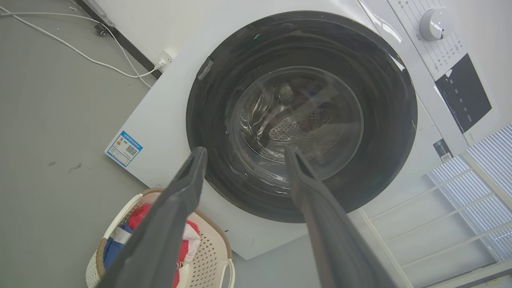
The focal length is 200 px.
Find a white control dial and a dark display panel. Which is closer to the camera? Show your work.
White control dial: pixel (435, 24), depth ≈ 33.9 cm
Dark display panel: pixel (461, 93), depth ≈ 40.0 cm
Comparison: 33.9 < 40.0
Answer: white control dial
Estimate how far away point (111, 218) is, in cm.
50.6
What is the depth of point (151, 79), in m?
1.015
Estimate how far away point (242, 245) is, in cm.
68.6
